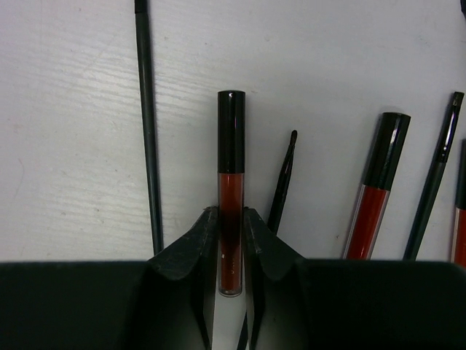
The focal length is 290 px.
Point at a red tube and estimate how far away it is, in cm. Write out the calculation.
Position in the image: (373, 198)
Opposite edges: (353, 220), (378, 227)
Size in the image = √((378 - 353)² + (227 - 220)²) = 26 px
Actual size ≈ 1.3 cm
Distance = focal length × actual size / size in the image = 290 × 1.3 / 26 = 14.5 cm
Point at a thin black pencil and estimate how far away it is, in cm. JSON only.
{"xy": [143, 29], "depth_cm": 13.0}
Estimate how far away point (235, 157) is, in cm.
13.5
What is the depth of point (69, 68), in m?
0.13
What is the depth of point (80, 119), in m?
0.14
